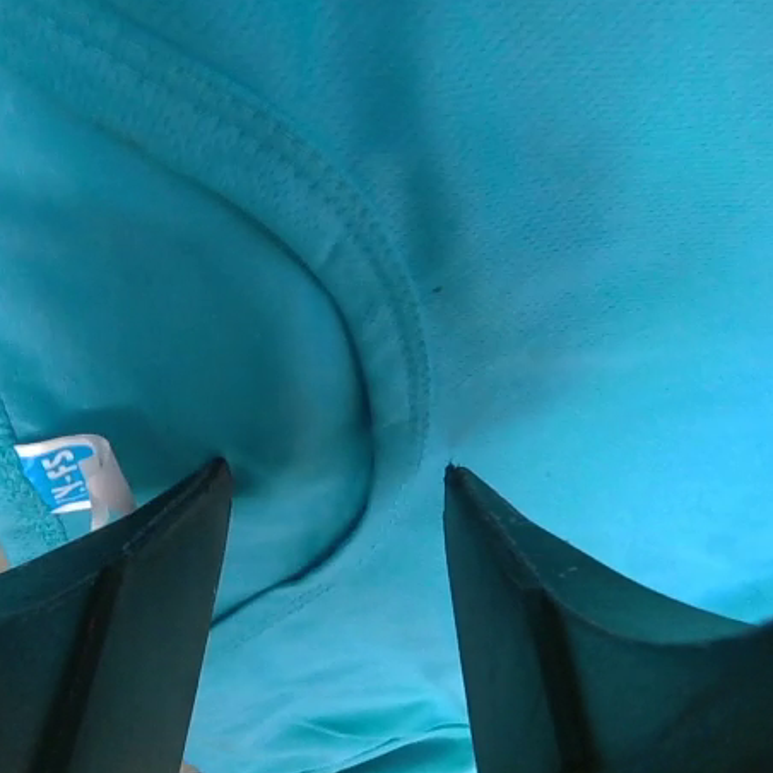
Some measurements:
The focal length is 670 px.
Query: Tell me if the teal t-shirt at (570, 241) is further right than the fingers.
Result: yes
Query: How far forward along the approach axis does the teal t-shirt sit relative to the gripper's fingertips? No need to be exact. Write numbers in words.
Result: two centimetres
